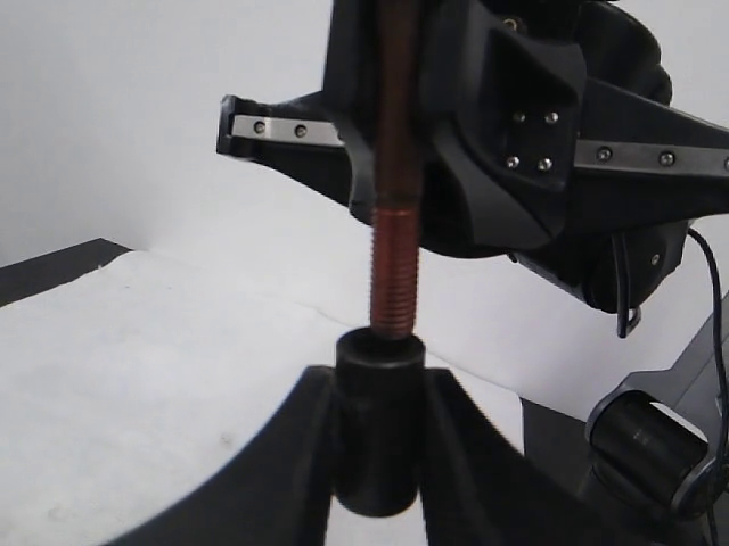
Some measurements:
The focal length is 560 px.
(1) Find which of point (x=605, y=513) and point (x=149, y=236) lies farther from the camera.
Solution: point (x=149, y=236)
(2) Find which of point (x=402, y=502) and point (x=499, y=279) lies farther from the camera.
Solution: point (x=499, y=279)
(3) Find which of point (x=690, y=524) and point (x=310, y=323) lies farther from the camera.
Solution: point (x=310, y=323)
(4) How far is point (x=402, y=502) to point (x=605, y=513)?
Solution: 16.9 inches
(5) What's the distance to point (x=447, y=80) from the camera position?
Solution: 3.7 inches
